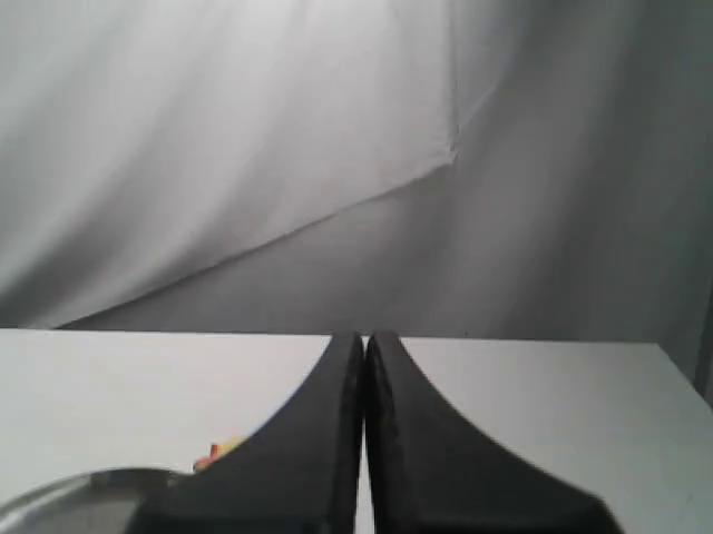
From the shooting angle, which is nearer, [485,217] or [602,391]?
[602,391]

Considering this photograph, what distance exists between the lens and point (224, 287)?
3.545ft

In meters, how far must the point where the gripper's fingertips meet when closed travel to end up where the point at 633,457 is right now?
0.52

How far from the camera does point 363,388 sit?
0.329 ft

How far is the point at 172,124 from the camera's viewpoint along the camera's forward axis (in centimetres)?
97.3

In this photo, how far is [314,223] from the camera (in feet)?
3.36

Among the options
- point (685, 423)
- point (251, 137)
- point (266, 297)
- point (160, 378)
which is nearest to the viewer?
point (685, 423)

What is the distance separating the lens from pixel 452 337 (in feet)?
3.52

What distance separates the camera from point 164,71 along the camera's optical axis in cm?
94.1

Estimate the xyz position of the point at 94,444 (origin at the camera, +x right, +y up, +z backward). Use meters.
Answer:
(-0.269, -0.207, -0.572)

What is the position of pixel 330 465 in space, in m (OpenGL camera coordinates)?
(-0.003, -0.026, -0.065)

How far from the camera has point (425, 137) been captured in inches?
37.50

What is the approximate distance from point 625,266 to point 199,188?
78.0cm

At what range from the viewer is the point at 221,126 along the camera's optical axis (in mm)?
970

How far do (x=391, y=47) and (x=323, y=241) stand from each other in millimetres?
365

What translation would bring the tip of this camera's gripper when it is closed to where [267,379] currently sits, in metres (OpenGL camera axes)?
(-0.109, -0.133, -0.556)

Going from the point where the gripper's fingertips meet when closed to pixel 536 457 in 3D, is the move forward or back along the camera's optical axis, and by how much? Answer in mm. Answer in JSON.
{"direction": "forward", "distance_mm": 419}

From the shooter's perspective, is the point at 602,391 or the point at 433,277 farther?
the point at 433,277

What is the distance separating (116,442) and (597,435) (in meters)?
0.50

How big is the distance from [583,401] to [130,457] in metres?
0.49

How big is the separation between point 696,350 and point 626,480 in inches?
25.56

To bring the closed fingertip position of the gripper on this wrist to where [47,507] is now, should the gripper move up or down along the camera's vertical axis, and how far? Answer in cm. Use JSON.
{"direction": "down", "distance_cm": 19.5}

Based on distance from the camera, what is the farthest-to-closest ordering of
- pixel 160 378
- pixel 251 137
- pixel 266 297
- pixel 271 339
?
pixel 266 297
pixel 251 137
pixel 271 339
pixel 160 378

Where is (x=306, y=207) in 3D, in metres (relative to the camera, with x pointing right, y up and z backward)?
(-0.090, 0.069, -1.015)

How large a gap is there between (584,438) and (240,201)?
69.5 centimetres

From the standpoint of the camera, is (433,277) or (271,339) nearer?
(271,339)

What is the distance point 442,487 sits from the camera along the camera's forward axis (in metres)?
0.06
